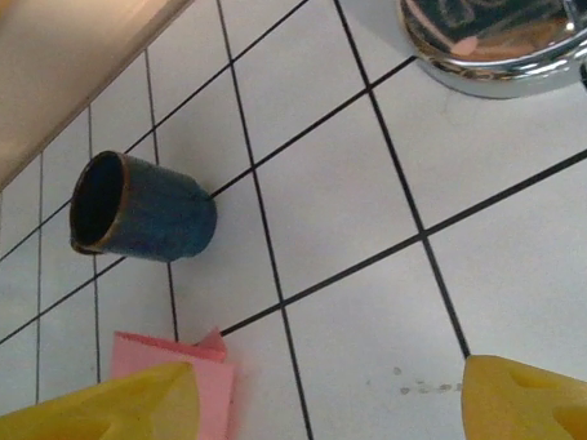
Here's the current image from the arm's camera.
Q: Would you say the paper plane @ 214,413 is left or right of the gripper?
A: Left
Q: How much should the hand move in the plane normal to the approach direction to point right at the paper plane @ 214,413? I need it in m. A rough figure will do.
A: Left: 0.06 m; down: 0.18 m
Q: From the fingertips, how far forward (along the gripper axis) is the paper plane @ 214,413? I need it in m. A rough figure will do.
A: 0.15 m
